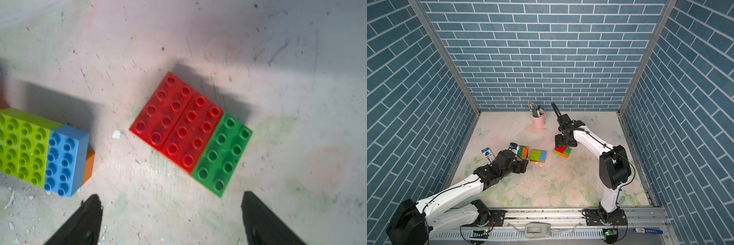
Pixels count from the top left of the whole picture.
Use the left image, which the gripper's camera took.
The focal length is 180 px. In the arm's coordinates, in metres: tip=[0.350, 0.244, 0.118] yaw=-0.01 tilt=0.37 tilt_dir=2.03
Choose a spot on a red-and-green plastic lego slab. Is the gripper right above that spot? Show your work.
Red-and-green plastic lego slab: at (191, 132)
Spot straight below the gripper: (180, 150)
Offset right in the image ≈ 0.008 m
Offset up in the image ≈ 0.012 m
Image right, in the arm's axes = (cos(yaw), sin(yaw)) = (cos(-0.01), sin(-0.01)) = (1.000, -0.010)
Image up, in the arm's axes = (-sin(yaw), cos(yaw)) = (0.010, 1.000)
Move = offset right × image right + offset up × image up = 0.008 × (1.000, -0.010) + 0.012 × (0.010, 1.000) = (0.008, 0.012) m
New position = tip + move = (0.350, 0.244) + (0.008, 0.012) = (0.358, 0.256) m
Length of the move = √(0.008² + 0.012²) = 0.014 m
Lined up (within 0.02 m)? 0.014 < 0.02, so yes
